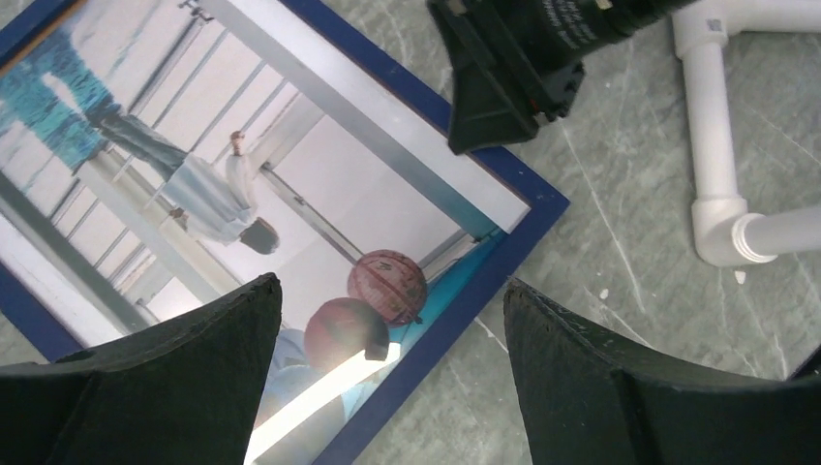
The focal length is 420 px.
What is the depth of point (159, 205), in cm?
32.1
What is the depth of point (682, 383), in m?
0.061
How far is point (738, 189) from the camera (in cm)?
32.8
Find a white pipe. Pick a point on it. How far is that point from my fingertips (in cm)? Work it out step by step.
Where the fingertips would meet: at (392, 284), depth ~ 14.9 cm
White pipe: at (785, 232), depth ~ 24.6 cm
Ahead = object depth - fingertip depth = 24.6 - 14.9 = 9.7 cm
Right of the fingertips ~ 23.0 cm
Down from the fingertips ~ -1.9 cm
Straight-line distance = sqrt(ahead**2 + right**2 + down**2) = sqrt(9.7**2 + 23.0**2 + (-1.9)**2) = 25.0 cm
